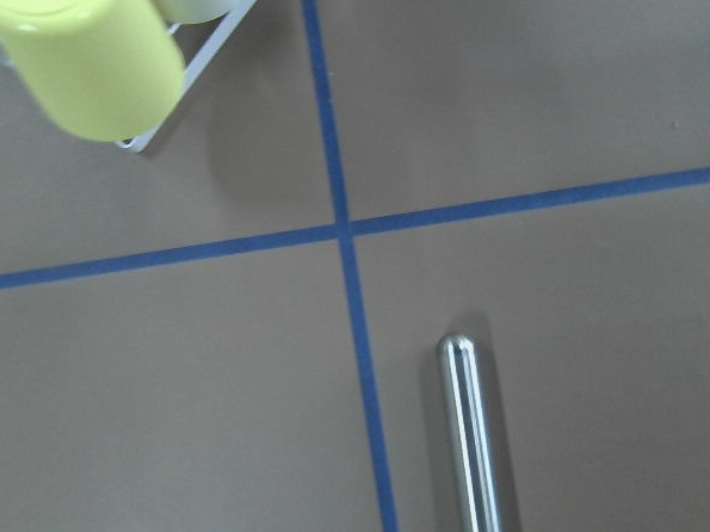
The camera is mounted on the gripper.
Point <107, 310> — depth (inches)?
roughly 14.3 inches
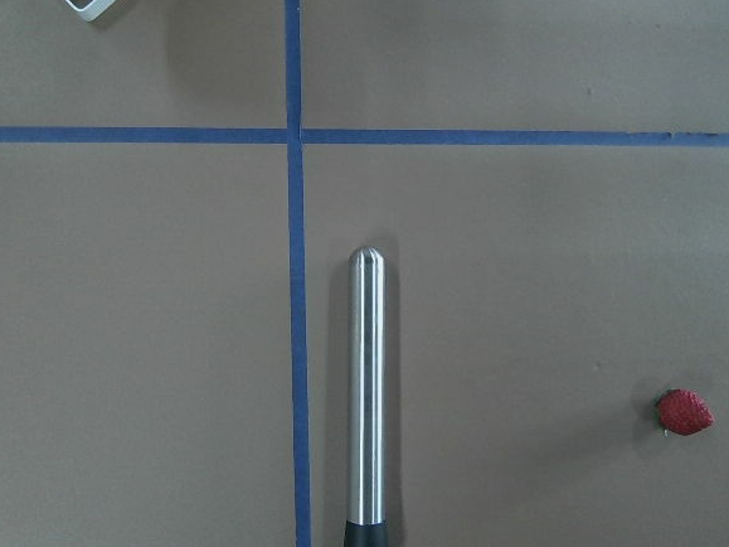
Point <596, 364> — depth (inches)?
roughly 15.9 inches
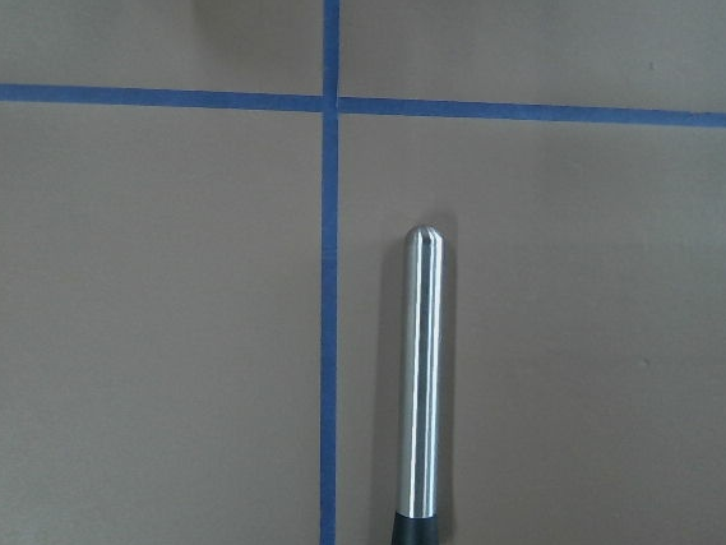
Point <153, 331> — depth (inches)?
roughly 14.0 inches
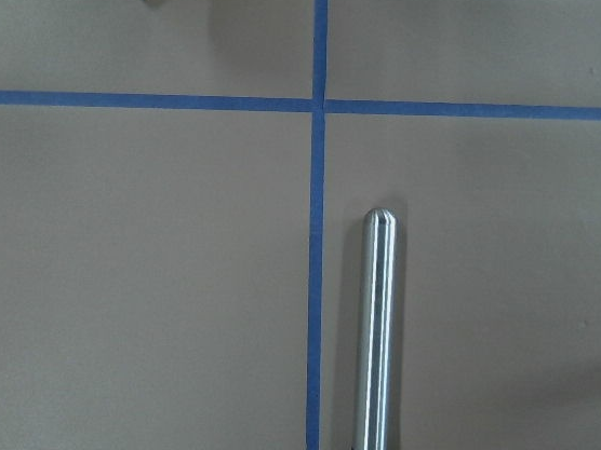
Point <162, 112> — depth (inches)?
roughly 14.2 inches
